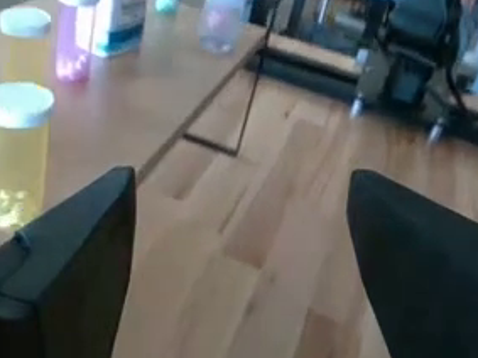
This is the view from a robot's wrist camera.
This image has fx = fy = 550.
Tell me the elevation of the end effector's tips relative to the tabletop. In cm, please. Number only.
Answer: 25.3
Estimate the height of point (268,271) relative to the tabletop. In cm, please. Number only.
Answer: 0.0
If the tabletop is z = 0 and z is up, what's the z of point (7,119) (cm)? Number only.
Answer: 20.7
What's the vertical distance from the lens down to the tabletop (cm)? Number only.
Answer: 31.8
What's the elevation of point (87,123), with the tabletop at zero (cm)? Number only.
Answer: 14.9
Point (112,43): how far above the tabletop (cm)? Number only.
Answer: 16.1
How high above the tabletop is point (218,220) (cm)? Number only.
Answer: 0.0
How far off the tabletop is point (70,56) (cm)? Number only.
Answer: 16.6
